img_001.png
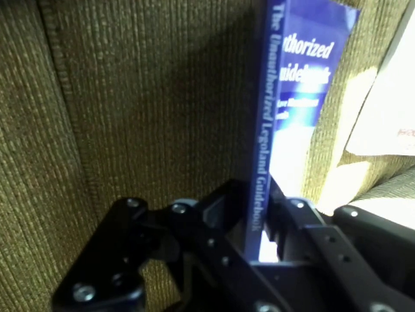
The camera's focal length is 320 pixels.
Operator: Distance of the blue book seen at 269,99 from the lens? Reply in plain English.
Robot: Judging by eye, the blue book seen at 269,99 is 12.2 cm from the camera.
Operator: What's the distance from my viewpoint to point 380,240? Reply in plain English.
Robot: From the viewpoint of this photo, point 380,240 is 11.3 cm away.
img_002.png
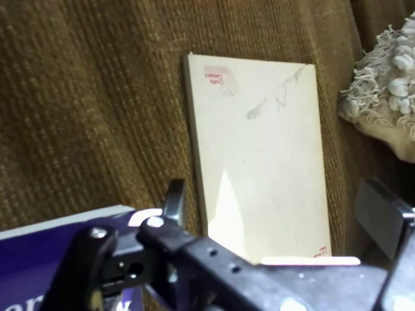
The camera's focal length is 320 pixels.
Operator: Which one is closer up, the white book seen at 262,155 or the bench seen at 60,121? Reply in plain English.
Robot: Checking the white book seen at 262,155 against the bench seen at 60,121, the one with less depth is the bench.
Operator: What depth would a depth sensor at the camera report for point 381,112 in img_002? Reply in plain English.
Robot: The z-distance from the camera to point 381,112 in img_002 is 28.3 cm.
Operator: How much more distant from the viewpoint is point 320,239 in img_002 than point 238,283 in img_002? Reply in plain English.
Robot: Taking point 238,283 in img_002 as the reference, point 320,239 in img_002 is farther away by 18.4 cm.
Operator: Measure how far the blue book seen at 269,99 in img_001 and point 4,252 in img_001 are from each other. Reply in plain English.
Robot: The real-world distance between the blue book seen at 269,99 in img_001 and point 4,252 in img_001 is approximately 17.5 cm.
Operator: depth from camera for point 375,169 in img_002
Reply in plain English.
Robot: Point 375,169 in img_002 lies at roughly 34.0 cm from the camera.
